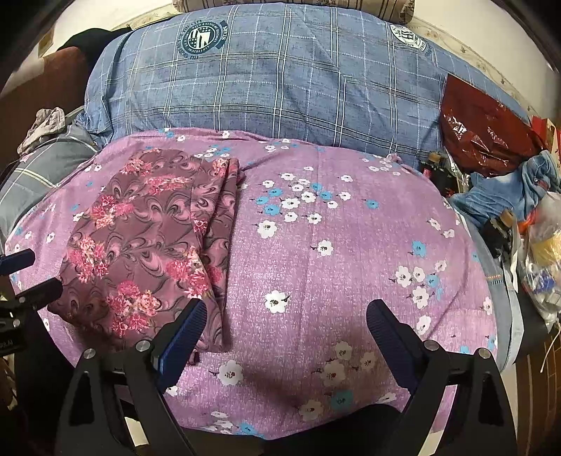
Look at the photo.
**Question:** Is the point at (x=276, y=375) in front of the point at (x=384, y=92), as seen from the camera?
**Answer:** Yep

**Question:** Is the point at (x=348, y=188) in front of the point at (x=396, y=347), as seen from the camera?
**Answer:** Nope

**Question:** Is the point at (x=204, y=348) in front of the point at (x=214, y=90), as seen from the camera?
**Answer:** Yep

